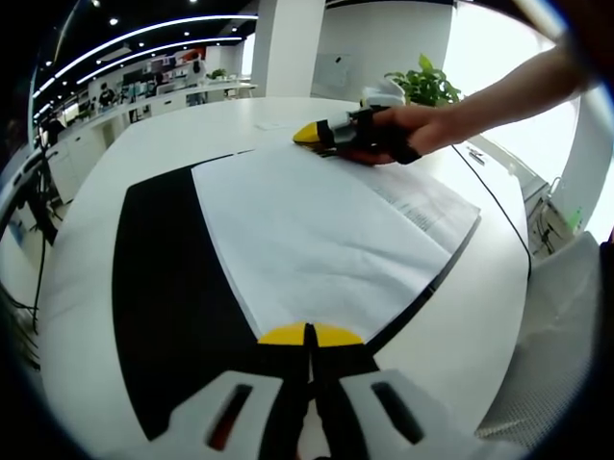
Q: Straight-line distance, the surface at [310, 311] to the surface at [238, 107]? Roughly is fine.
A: 75 cm
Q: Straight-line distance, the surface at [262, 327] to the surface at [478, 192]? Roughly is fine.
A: 53 cm
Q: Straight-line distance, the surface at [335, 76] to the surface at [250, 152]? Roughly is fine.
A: 330 cm
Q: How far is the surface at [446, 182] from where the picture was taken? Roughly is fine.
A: 34 cm
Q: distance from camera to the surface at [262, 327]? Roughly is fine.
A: 12 cm
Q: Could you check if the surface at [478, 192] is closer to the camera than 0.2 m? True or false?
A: False
